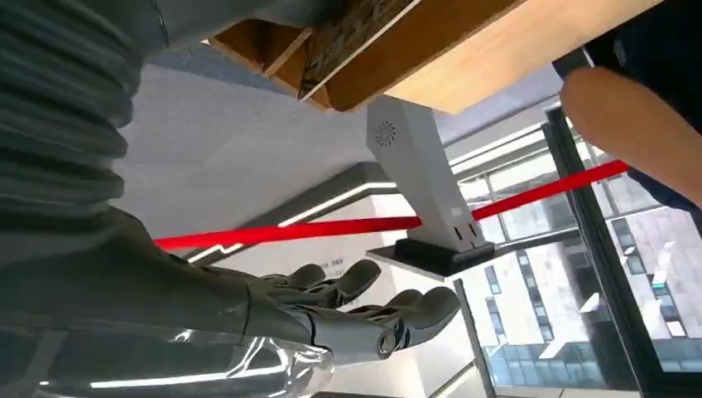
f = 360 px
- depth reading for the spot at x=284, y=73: 140 millimeters
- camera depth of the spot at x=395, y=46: 133 millimeters
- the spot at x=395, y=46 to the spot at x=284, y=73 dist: 44 millimeters
